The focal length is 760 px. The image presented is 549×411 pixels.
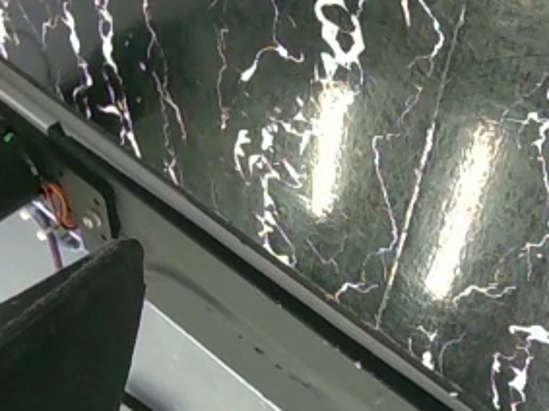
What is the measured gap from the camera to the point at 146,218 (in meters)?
0.540

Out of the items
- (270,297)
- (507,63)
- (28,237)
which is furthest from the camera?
(28,237)

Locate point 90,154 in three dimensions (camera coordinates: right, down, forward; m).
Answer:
(-0.128, -0.037, 0.552)

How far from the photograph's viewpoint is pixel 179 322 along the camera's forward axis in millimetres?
600

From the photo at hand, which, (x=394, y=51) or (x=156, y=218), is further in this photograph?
(x=156, y=218)

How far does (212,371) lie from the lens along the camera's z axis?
24.25 inches

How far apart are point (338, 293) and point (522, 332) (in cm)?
11.8

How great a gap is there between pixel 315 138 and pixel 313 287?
0.114 metres

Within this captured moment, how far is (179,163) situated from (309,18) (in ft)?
0.577

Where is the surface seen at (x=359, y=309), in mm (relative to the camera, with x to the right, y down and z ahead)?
(48, 57, 420)

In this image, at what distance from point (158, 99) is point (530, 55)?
0.810 feet

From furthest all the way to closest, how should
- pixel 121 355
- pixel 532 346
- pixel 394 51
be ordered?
pixel 532 346
pixel 394 51
pixel 121 355

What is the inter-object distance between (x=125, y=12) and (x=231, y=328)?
0.234m

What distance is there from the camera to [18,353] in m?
0.101

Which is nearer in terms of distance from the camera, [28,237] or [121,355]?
[121,355]

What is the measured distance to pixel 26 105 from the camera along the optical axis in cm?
58.1

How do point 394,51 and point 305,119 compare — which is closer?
point 394,51

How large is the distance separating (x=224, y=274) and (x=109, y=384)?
1.214ft

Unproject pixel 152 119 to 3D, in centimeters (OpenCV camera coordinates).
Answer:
(-7.1, -5.2, 46.0)

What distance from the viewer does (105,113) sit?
0.498 meters

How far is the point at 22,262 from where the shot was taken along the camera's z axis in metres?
0.810

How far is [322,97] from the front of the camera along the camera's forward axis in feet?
1.111

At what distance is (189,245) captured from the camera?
518mm
